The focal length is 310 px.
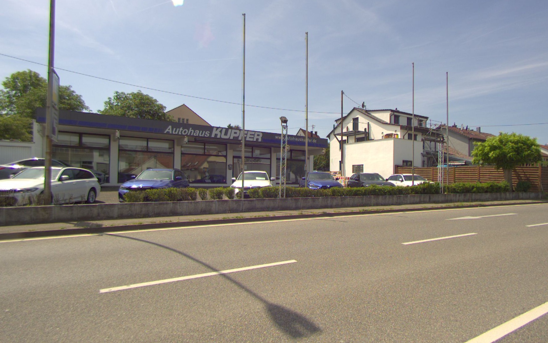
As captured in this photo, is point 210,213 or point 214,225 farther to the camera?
point 210,213

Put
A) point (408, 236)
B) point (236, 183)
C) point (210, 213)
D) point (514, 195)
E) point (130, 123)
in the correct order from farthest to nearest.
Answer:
point (514, 195), point (130, 123), point (236, 183), point (210, 213), point (408, 236)

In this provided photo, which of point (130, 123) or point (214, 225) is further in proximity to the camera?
point (130, 123)

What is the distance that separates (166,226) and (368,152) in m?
29.0

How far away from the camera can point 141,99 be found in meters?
40.7

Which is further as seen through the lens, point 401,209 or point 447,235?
point 401,209

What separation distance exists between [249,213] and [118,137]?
14.0m

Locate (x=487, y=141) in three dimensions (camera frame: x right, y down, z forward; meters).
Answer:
(14.49, -1.94, 21.28)

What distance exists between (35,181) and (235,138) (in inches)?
545

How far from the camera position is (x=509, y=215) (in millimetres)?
11408

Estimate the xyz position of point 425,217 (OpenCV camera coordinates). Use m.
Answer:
(5.17, 1.51, 10.67)

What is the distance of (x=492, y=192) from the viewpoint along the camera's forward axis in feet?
63.5

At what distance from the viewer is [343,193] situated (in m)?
13.5

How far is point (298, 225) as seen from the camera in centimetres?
860

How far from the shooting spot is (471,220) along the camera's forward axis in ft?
33.4

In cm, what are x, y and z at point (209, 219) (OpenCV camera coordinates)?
(-186, 134, 891)

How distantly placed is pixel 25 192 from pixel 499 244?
12.5m

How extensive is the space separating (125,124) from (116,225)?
1158cm

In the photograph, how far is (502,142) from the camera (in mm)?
20943

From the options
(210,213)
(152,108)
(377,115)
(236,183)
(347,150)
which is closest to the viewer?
(210,213)

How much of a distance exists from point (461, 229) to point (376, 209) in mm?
4087

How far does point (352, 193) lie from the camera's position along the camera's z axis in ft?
45.1

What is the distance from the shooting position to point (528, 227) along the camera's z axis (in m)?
9.07
